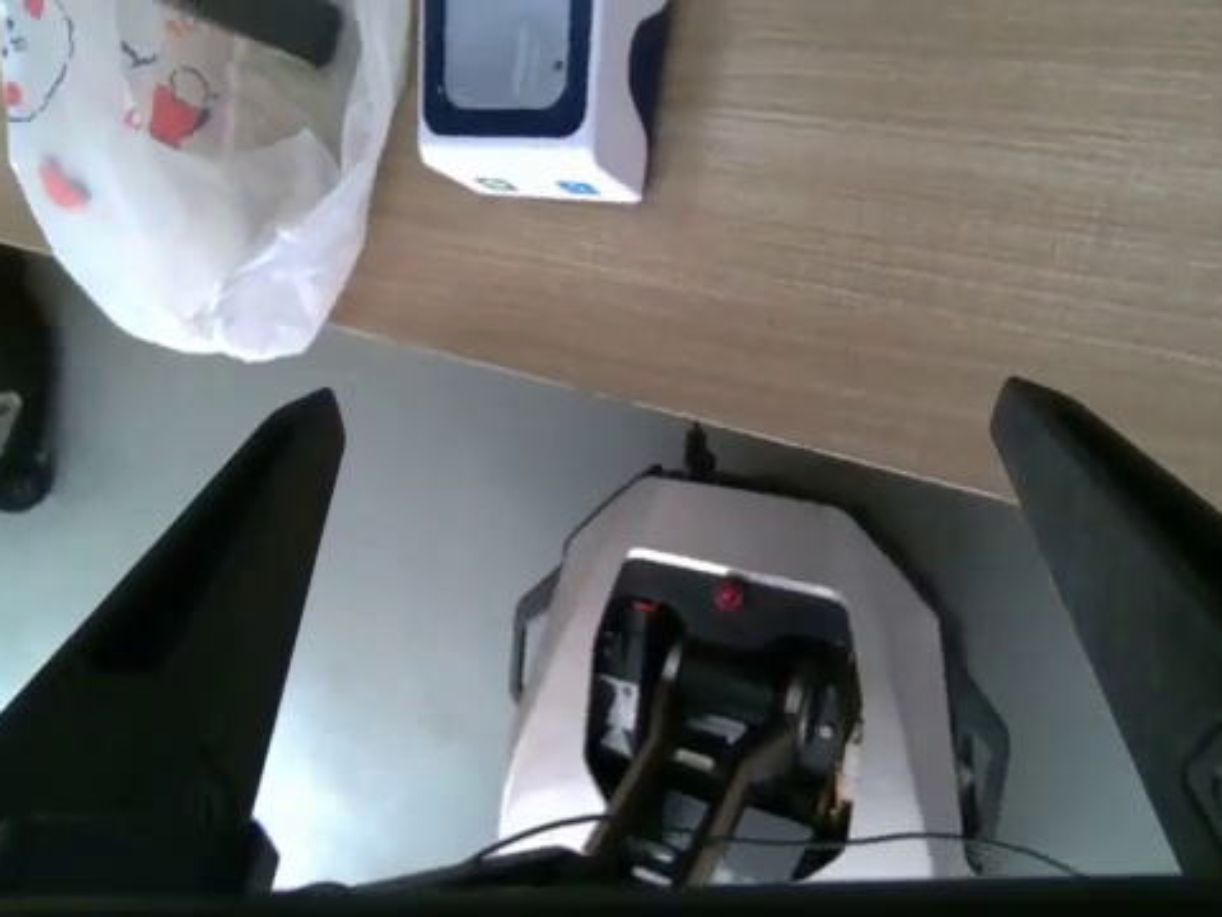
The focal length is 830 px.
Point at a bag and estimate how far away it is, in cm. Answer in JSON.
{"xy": [197, 149], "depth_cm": 49.6}
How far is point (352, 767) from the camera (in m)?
1.504
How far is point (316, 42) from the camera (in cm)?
45.9
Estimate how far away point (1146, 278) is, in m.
0.276
